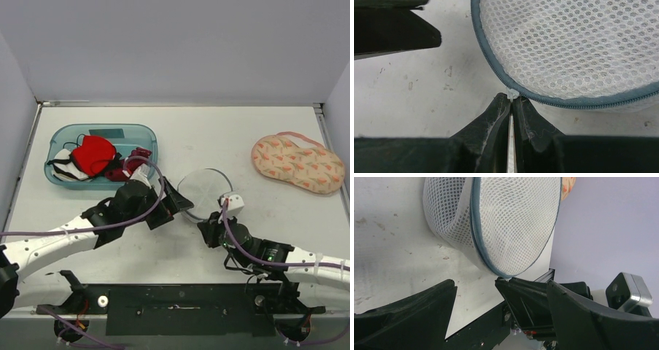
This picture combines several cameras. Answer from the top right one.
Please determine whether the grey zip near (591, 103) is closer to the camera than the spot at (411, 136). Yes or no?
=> yes
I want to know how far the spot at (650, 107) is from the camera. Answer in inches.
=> approx. 8.2 inches
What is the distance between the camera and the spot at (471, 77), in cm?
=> approx. 28.3 centimeters
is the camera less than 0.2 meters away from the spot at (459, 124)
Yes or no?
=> no
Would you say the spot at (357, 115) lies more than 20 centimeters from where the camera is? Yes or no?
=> yes
